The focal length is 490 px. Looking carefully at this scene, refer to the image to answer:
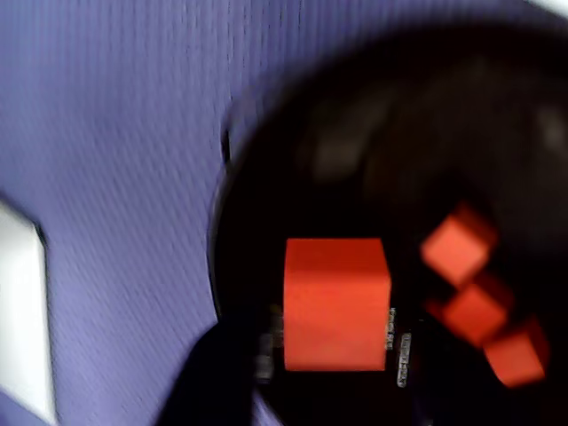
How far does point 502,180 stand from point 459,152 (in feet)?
0.081

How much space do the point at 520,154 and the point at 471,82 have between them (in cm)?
4.0

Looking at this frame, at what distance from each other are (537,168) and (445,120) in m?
0.049

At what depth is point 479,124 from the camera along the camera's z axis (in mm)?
210

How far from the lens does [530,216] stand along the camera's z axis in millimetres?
212

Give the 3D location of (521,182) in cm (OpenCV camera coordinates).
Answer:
(9.4, -1.3, 20.9)

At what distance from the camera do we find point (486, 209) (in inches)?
8.71

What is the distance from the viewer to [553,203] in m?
0.205

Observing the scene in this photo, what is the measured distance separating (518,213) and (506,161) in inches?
1.04

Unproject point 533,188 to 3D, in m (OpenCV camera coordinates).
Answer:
(0.100, -0.010, 0.207)

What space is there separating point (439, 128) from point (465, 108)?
1.7cm

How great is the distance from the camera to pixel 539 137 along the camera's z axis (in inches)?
7.79

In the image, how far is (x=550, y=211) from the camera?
20.7 cm

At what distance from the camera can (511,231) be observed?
21.9cm

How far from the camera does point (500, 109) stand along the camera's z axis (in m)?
0.202

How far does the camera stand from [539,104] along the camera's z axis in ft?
0.633

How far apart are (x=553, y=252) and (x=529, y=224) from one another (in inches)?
0.78

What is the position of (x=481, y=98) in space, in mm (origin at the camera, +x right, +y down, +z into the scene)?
(73, -50, 204)
